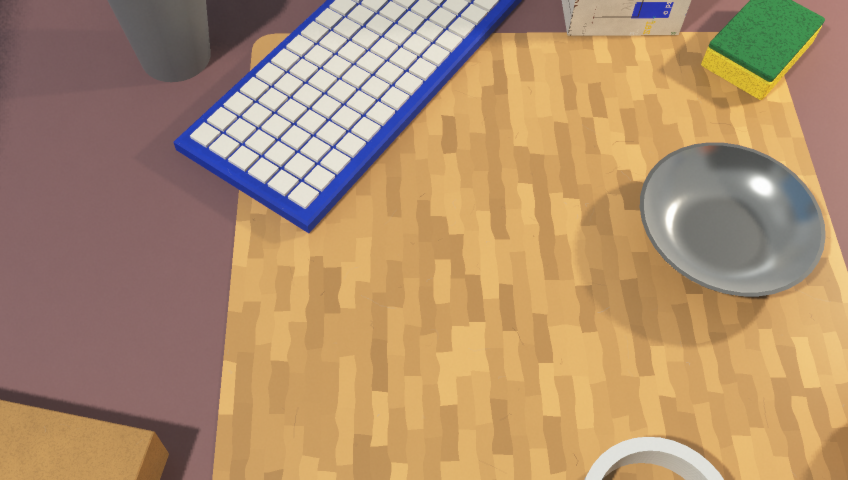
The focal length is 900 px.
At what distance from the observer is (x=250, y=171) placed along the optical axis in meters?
0.664

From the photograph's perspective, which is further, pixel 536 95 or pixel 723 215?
pixel 536 95

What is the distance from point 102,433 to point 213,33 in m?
0.369

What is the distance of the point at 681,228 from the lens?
66.3 cm

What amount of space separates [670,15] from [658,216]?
0.645 ft

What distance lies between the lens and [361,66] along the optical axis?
723 mm

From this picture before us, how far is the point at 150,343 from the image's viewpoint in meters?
0.608

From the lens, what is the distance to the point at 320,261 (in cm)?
64.5

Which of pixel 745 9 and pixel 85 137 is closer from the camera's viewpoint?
pixel 85 137

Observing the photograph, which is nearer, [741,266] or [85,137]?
[741,266]

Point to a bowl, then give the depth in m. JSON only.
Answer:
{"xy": [732, 219], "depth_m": 0.669}

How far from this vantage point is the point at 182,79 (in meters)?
0.730

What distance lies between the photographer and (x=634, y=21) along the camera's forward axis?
75.7cm

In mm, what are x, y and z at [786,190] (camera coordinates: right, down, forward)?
(268, -37, 665)

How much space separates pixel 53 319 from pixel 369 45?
1.052ft

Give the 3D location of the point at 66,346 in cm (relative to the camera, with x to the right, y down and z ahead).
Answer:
(-24.0, 7.2, 60.5)

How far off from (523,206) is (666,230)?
4.16 inches

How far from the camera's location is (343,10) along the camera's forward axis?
75.4 cm
